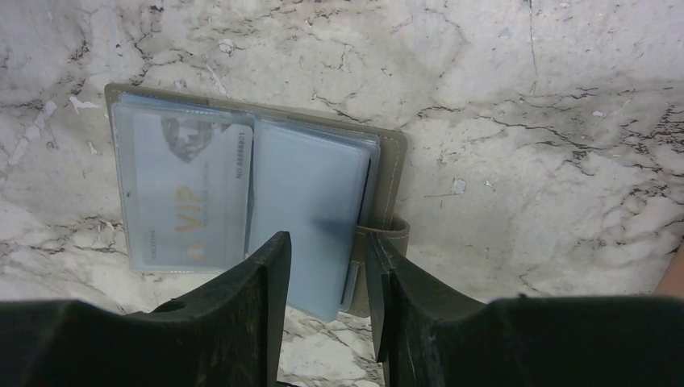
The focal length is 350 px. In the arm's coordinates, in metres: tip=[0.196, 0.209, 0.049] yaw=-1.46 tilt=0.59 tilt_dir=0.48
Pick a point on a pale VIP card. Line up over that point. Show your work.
Pale VIP card: at (189, 202)
Where the gripper would land: (338, 222)
Error right in the picture ~ -0.080 m
Error up in the picture ~ 0.003 m
Picture right, in the arm's axes = (cos(yaw), sin(yaw)) = (cos(-1.46), sin(-1.46)) = (0.111, -0.994)
Picture up, in the arm's axes = (-sin(yaw), cos(yaw)) = (0.994, 0.111)
Move = error right * picture right + error up * picture up = -0.080 * (0.111, -0.994) + 0.003 * (0.994, 0.111) = (-0.006, 0.080) m
Goal = tip + move = (0.196, 0.209) + (-0.006, 0.080) = (0.190, 0.289) m
Length of the move = sqrt((-0.006)**2 + 0.080**2) = 0.080 m
Lined up before moving (within 0.02 m)? 0.080 >= 0.02, so no
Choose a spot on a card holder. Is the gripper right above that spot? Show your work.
Card holder: at (391, 177)
Where the gripper would land: (338, 222)
Error right in the picture ~ 0.023 m
Error up in the picture ~ 0.018 m
Picture right, in the arm's axes = (cos(yaw), sin(yaw)) = (cos(-1.46), sin(-1.46)) = (0.111, -0.994)
Picture up, in the arm's axes = (-sin(yaw), cos(yaw)) = (0.994, 0.111)
Move = error right * picture right + error up * picture up = 0.023 * (0.111, -0.994) + 0.018 * (0.994, 0.111) = (0.020, -0.021) m
Goal = tip + move = (0.196, 0.209) + (0.020, -0.021) = (0.216, 0.188) m
Length of the move = sqrt(0.020**2 + (-0.021)**2) = 0.029 m
Lined up (within 0.02 m)? 0.029 >= 0.02, so no
